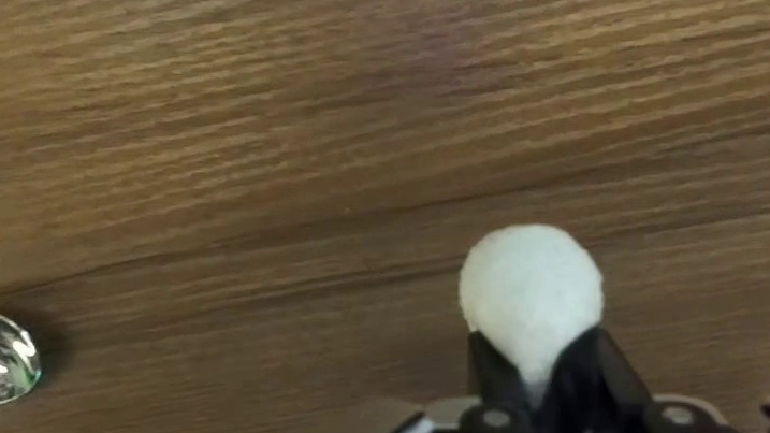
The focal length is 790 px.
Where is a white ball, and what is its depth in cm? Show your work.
Position in the image: (531, 298)
Edge pixels: (487, 339), (589, 255)
Apparent size = √((589 - 487)² + (339 - 255)²) = 132 px
Real size ≈ 2.8 cm
Depth = focal length · real size / apparent size = 790 · 2.8 / 132 = 16.8 cm
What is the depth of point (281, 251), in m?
0.247
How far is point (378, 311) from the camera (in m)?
0.256
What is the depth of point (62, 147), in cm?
23.3
